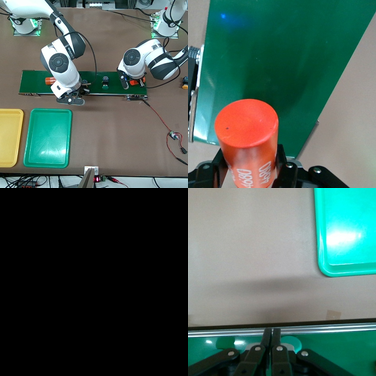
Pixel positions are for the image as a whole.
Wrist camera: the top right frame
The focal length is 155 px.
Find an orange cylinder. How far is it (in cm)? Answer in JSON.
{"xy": [247, 124], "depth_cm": 11.0}
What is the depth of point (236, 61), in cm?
15.9
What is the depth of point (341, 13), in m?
0.140
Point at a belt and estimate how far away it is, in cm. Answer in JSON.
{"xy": [285, 48], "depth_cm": 15.3}
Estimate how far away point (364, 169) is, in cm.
35.1
